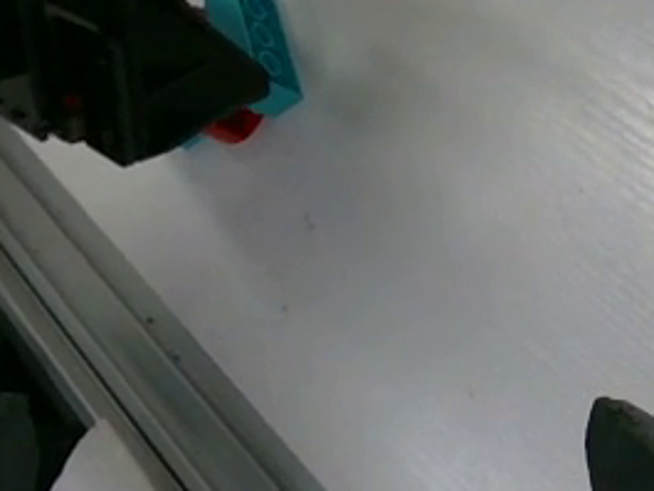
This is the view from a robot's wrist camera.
Point (186, 324) lies at roughly 47.8 centimetres from the camera.
Point (630, 48) appears at a camera distance of 35.3 centimetres.
Measured from the camera, point (613, 326) is 33.8 centimetres away.
